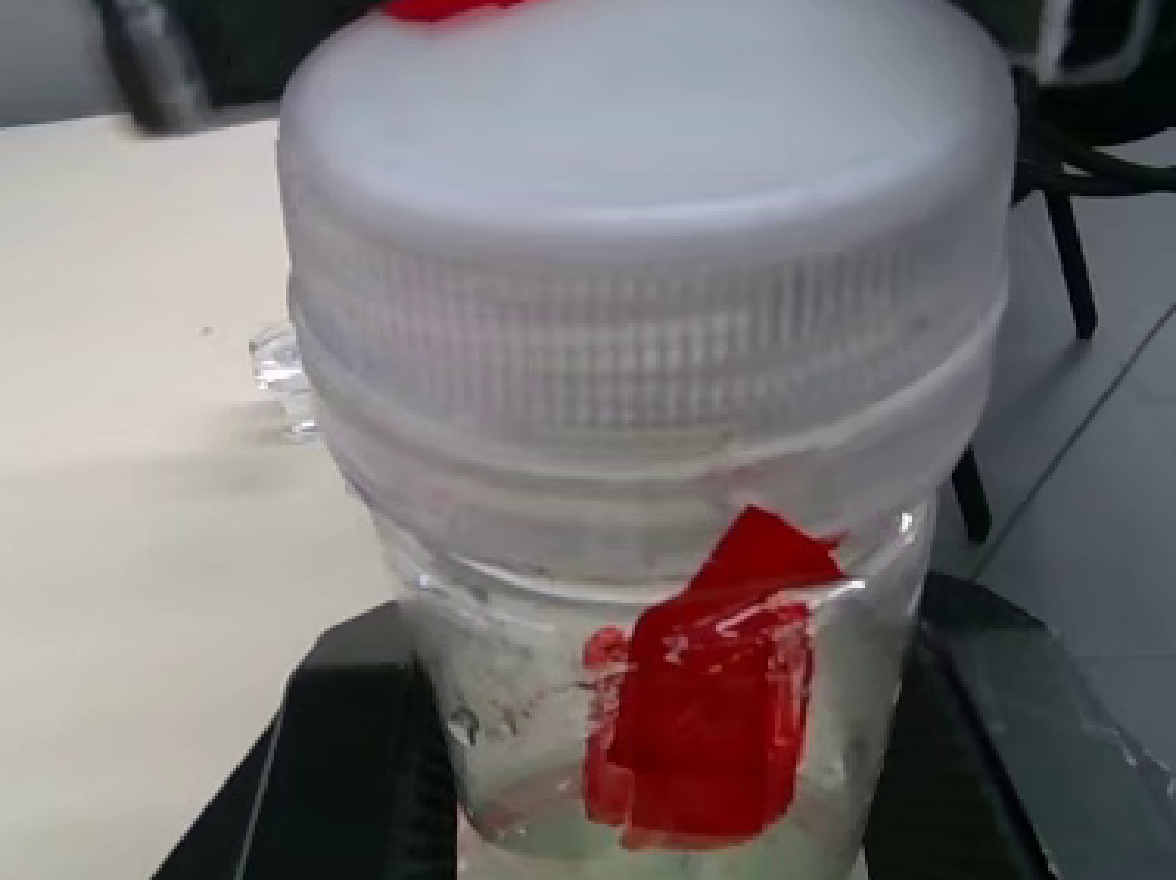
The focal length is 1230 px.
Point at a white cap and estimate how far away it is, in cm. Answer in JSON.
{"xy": [648, 234], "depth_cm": 5.3}
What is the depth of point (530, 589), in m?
0.064
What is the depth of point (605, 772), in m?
0.070
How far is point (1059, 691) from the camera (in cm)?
6.8
